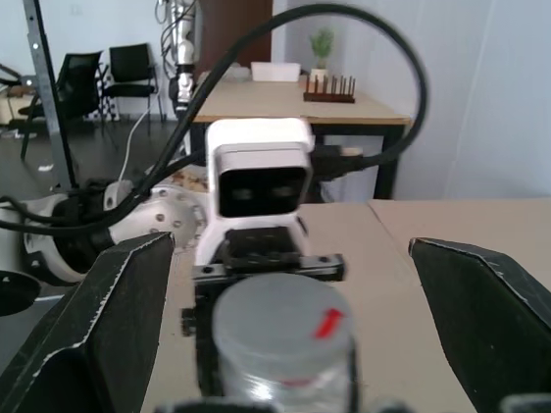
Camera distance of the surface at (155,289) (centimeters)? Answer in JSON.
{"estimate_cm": 8.7}

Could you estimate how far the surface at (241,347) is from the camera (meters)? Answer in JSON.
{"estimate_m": 0.120}

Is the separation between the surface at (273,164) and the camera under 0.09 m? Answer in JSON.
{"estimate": false}

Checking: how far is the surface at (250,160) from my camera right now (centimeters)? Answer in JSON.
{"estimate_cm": 16.5}

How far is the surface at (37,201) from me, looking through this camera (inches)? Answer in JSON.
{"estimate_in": 10.7}

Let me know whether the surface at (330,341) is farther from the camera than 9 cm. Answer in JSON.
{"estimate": true}

